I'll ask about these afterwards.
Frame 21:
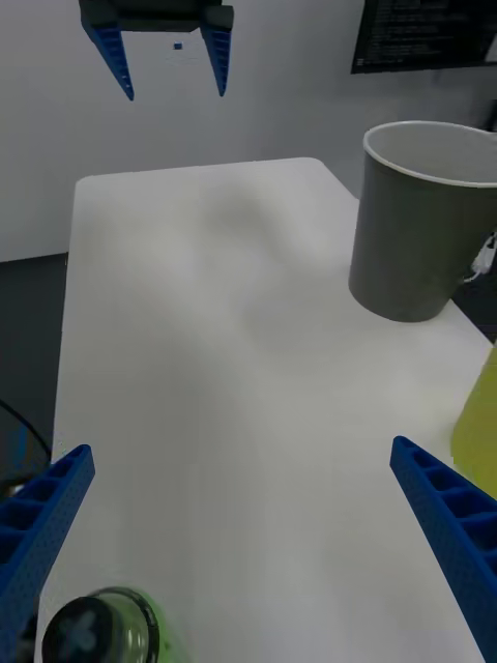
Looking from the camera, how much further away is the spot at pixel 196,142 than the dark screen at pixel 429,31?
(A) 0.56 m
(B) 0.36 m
B
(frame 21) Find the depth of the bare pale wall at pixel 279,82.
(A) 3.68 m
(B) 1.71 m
B
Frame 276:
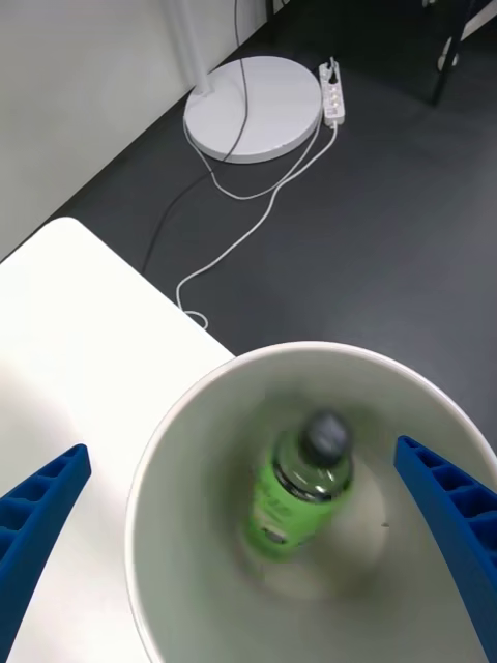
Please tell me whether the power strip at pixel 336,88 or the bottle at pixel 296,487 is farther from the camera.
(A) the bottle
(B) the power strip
B
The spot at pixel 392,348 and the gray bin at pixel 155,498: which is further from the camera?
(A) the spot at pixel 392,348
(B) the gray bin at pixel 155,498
A
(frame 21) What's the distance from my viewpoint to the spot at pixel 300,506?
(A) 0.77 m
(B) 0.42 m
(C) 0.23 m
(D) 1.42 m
B
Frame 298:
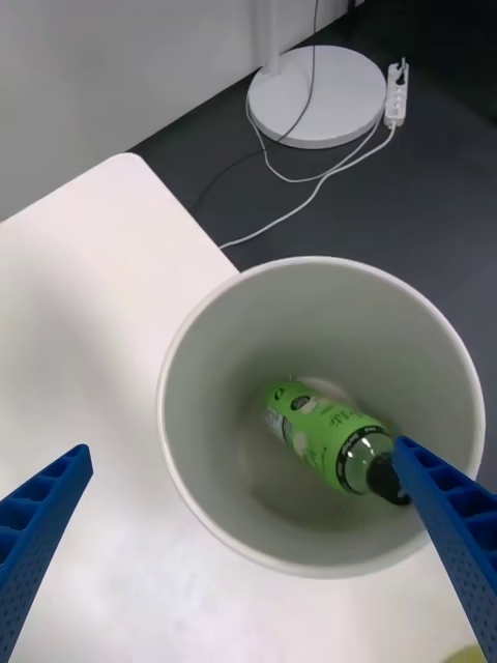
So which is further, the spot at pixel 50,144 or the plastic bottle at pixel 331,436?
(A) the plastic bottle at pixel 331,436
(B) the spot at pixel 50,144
B
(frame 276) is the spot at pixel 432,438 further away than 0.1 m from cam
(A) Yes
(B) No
A
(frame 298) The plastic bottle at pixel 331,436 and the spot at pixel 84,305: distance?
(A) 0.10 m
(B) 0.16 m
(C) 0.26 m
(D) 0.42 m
D
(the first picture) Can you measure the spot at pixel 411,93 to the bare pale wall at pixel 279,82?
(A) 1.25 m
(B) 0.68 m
B
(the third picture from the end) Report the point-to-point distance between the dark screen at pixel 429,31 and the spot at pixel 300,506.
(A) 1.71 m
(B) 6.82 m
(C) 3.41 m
A
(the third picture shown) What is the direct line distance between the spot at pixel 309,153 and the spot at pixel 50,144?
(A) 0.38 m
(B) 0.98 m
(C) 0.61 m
B
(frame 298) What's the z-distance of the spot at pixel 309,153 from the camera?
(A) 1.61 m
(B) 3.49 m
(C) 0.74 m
A
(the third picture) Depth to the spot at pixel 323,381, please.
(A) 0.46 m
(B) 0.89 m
A
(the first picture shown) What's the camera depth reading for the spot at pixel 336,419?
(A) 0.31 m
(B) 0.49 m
B
